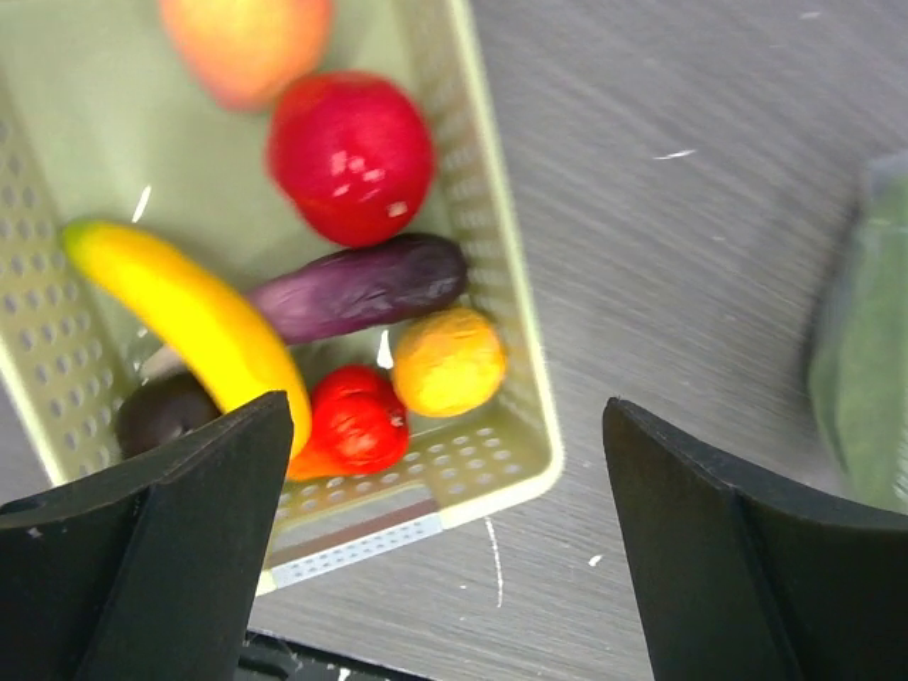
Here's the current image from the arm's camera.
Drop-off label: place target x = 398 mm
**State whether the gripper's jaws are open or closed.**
Open

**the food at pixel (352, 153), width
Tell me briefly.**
About 7.5 cm, judging by the image.

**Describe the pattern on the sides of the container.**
Rows of small holes

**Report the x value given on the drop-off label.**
The place target's x value is 398 mm.

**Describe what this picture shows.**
Two dark gripper fingers reach over a pale perforated basket of fruit and vegetables, including a banana and an eggplant, on a grey wood-grain surface.

